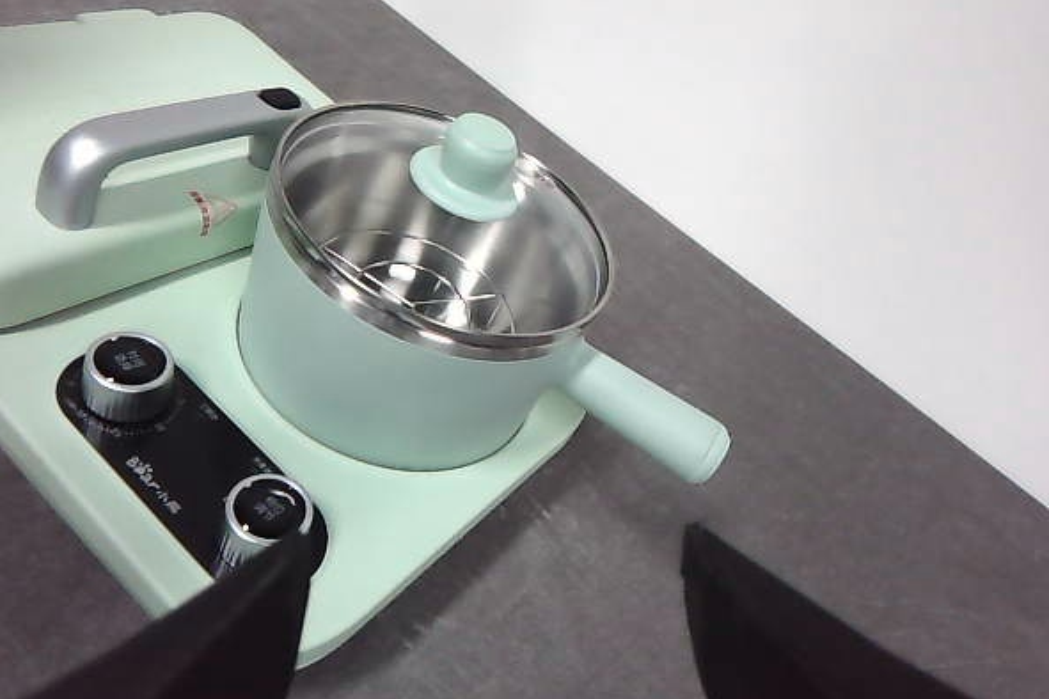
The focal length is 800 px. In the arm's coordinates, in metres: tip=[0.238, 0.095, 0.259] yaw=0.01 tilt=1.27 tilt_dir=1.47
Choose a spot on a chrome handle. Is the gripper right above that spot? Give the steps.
Chrome handle: at (144, 146)
Going straight down, the gripper lands: below the picture
Gap right in the picture ≈ -0.124 m
Gap up in the picture ≈ 0.239 m
Picture right, in the arm's axes = (cos(yaw), sin(yaw)) = (cos(0.01), sin(0.01)) = (1.000, 0.010)
Picture up, in the arm's axes = (-sin(yaw), cos(yaw)) = (-0.010, 1.000)
Move = gap right · picture right + gap up · picture up = -0.124 · (1.000, 0.010) + 0.239 · (-0.010, 1.000) = (-0.126, 0.238) m
Goal = tip + move = (0.238, 0.095) + (-0.126, 0.238) = (0.112, 0.333) m
Length of the move = √((-0.126)² + 0.238²) = 0.269 m
Lined up (within 0.02 m)? 0.269 ≥ 0.02, so no
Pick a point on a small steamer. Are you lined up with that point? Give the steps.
Small steamer: at (382, 357)
Going straight down, the gripper lands: below the picture
Gap right in the picture ≈ -0.009 m
Gap up in the picture ≈ 0.166 m
Picture right, in the arm's axes = (cos(yaw), sin(yaw)) = (cos(0.01), sin(0.01)) = (1.000, 0.010)
Picture up, in the arm's axes = (-sin(yaw), cos(yaw)) = (-0.010, 1.000)
Move = gap right · picture right + gap up · picture up = -0.009 · (1.000, 0.010) + 0.166 · (-0.010, 1.000) = (-0.011, 0.166) m
Goal = tip + move = (0.238, 0.095) + (-0.011, 0.166) = (0.227, 0.261) m
Length of the move = √((-0.011)² + 0.166²) = 0.166 m
Lined up (within 0.02 m)? 0.166 ≥ 0.02, so no
